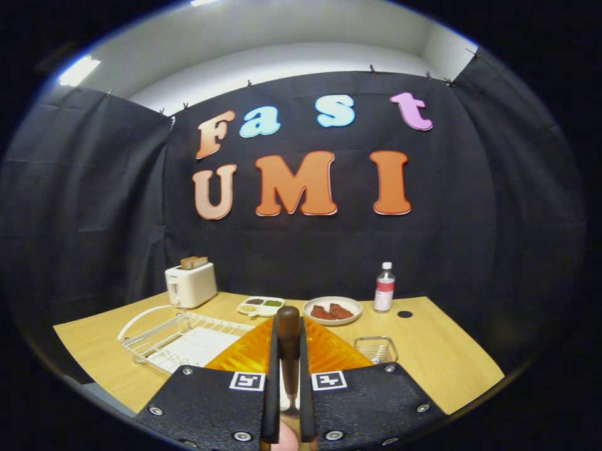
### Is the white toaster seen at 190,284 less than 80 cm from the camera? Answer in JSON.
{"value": true}

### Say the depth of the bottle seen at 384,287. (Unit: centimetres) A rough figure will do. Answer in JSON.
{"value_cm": 62}

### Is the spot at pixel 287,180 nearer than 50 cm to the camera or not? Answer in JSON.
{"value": false}

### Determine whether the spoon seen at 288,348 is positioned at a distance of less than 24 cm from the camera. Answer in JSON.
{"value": true}

